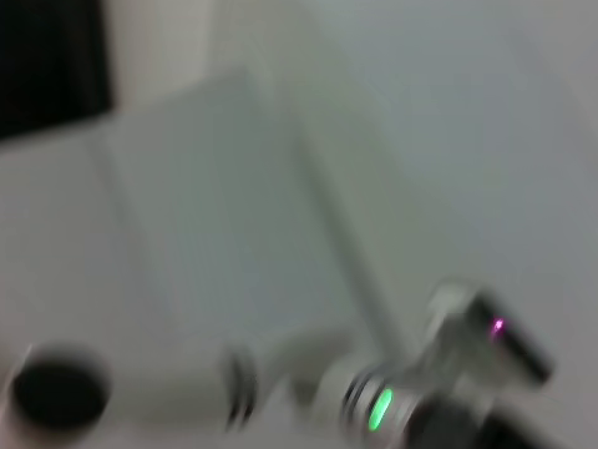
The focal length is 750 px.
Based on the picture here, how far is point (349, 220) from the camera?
138.4cm

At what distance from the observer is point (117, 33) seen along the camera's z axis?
2726 mm

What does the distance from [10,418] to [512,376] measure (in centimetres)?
35.6

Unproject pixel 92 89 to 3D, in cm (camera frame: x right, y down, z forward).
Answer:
(-90.2, -59.4, 336.3)

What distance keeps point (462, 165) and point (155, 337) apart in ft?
2.563

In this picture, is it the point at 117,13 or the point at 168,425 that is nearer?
the point at 168,425

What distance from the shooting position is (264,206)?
4.984 ft

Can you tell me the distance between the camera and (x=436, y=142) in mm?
999

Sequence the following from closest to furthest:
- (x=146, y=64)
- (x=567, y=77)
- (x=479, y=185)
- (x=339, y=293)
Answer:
(x=567, y=77), (x=479, y=185), (x=339, y=293), (x=146, y=64)

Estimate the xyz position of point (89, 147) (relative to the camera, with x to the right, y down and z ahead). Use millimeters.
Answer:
(-430, -158, 1576)

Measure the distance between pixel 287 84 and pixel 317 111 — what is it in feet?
0.395

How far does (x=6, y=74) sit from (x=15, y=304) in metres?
2.555

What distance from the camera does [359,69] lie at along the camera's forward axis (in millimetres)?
1128

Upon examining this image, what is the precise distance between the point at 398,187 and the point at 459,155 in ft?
0.671

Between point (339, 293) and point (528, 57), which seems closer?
point (528, 57)

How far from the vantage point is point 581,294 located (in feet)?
2.738

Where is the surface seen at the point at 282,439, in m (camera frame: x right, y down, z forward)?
(-0.032, 0.418, 1.478)

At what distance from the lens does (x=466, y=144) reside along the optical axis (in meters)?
0.935

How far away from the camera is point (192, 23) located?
72.93 inches

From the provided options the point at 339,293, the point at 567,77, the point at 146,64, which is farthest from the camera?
the point at 146,64

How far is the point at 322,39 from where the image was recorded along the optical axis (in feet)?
3.973

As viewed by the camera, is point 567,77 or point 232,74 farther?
point 232,74

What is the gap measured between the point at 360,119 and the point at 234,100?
1.546 feet
